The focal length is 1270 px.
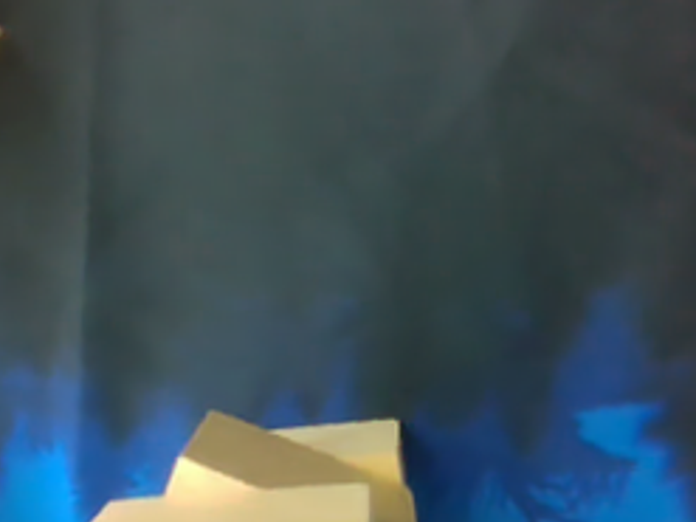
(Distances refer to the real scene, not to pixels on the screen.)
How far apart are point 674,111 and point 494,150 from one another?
54mm

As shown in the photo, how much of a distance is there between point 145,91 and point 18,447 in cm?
12.3

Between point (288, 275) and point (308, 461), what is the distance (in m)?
0.09

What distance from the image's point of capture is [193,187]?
401 mm

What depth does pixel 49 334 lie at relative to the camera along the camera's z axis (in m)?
0.41

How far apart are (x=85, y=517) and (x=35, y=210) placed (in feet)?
0.33

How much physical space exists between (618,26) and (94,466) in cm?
21.4

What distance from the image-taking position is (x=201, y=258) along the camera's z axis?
0.40 metres

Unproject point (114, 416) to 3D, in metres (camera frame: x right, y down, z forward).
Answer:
(-0.076, 0.050, 0.406)

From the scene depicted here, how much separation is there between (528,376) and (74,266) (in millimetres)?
148

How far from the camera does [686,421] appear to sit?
39.9 centimetres

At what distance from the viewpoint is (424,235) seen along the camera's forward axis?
39.9 cm

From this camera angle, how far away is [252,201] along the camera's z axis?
401 mm

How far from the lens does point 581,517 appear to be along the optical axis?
40.2 cm

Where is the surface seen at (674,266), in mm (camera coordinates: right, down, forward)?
(99, 2, 396)

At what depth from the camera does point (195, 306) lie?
0.40m

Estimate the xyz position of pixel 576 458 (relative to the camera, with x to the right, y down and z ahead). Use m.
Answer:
(0.070, 0.061, 0.401)

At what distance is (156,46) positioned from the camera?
399 mm
